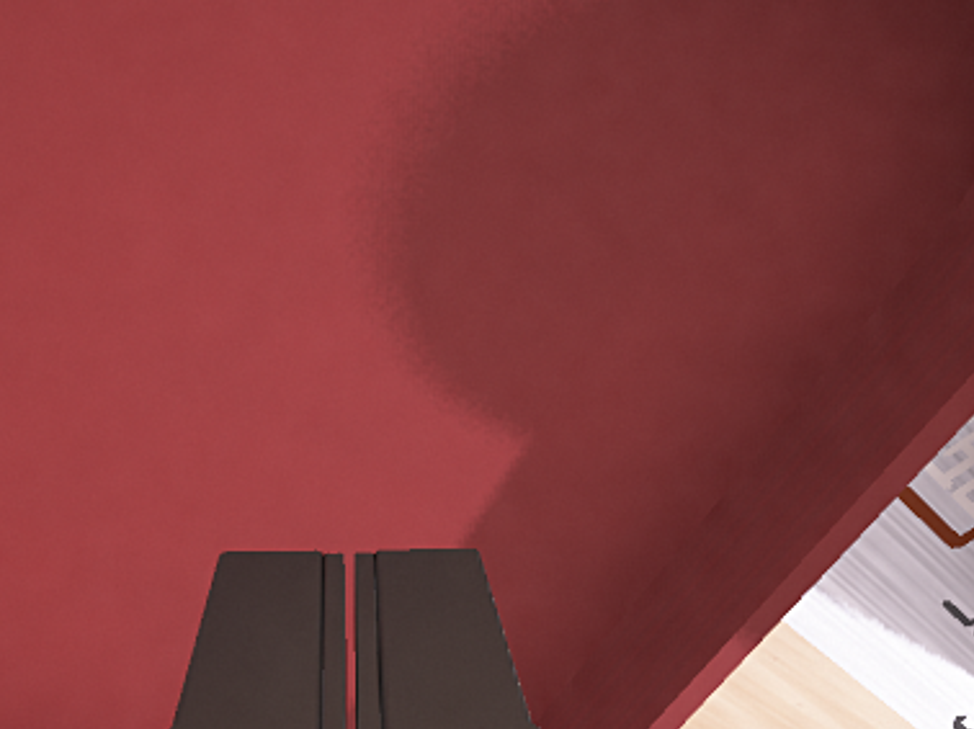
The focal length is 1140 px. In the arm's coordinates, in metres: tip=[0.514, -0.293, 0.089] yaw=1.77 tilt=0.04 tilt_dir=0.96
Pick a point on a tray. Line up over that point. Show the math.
Tray: pixel (233, 279)
Going straight down, the gripper lands at: (332, 280)
Offset right in the picture ≈ -0.015 m
Offset up in the picture ≈ 0.000 m
Picture right, in the arm's axes = (cos(yaw), sin(yaw)) = (cos(1.77), sin(1.77)) = (-0.198, 0.980)
Picture up, in the arm's axes = (-sin(yaw), cos(yaw)) = (-0.980, -0.198)
Move = offset right × picture right + offset up × picture up = -0.015 × (-0.198, 0.980) + 0.000 × (-0.980, -0.198) = (0.003, -0.015) m
New position = tip + move = (0.514, -0.293) + (0.003, -0.015) = (0.517, -0.308) m
Distance to move = √(0.003² + (-0.015)²) = 0.015 m
Already lined up (within 0.02 m)? 0.015 < 0.02, so yes
